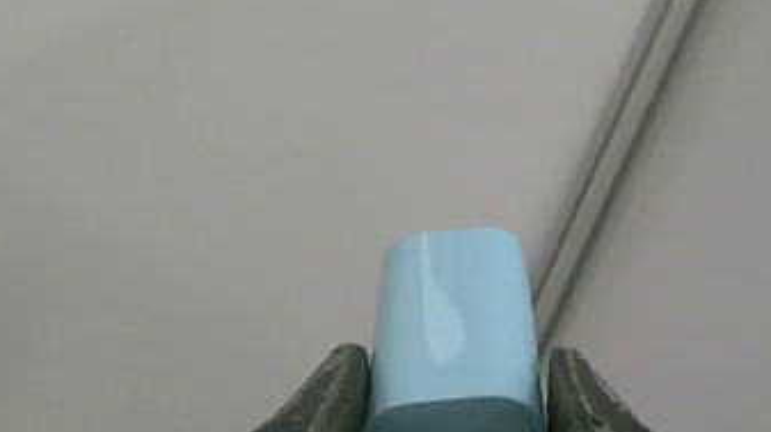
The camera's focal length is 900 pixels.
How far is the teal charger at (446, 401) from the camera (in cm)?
11.9
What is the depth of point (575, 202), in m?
0.646
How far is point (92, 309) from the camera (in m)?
0.582
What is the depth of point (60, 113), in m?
0.522
